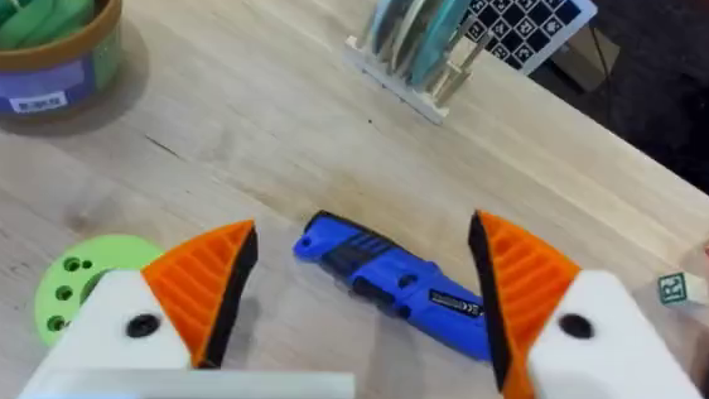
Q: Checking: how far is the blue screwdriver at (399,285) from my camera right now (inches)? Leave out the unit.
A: 13.9
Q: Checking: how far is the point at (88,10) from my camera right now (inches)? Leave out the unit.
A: 11.5
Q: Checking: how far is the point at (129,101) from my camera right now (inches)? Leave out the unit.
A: 14.9
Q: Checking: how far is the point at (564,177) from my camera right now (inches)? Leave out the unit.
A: 20.3
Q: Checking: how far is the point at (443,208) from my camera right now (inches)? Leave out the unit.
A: 17.4
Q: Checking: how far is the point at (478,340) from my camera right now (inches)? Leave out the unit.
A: 14.0
